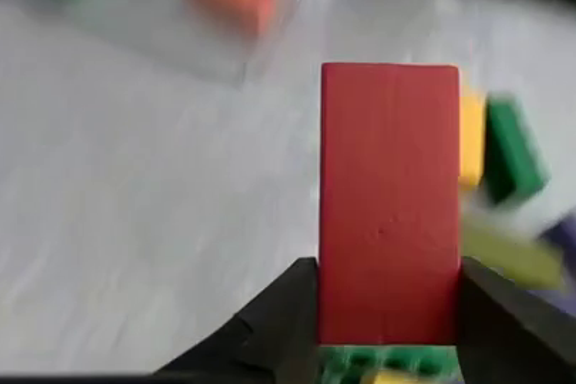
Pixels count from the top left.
Measure the width of the long red block from the image.
a) 1.7 centimeters
b) 2.9 centimeters
c) 1.0 centimeters
Answer:
b) 2.9 centimeters
Measure the long red block for me, longest side.
a) 3.4 centimeters
b) 5.9 centimeters
c) 18.3 centimeters
d) 10.4 centimeters
Answer:
b) 5.9 centimeters
So how far away from us is the long red block in this picture?
a) 9.7 centimeters
b) 35.9 centimeters
c) 18.6 centimeters
Answer:
a) 9.7 centimeters
